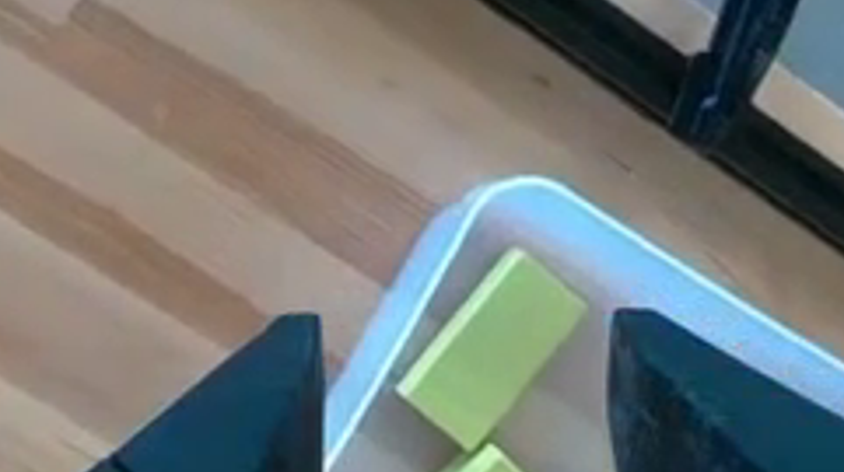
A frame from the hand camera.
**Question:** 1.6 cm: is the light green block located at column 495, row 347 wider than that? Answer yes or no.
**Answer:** Yes

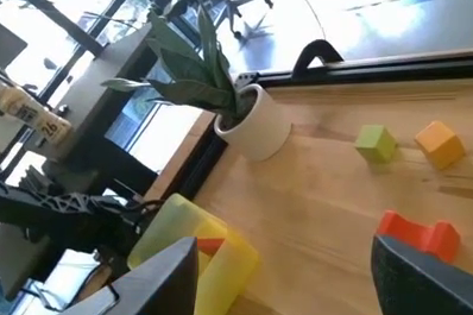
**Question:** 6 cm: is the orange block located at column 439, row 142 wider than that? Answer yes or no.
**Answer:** No

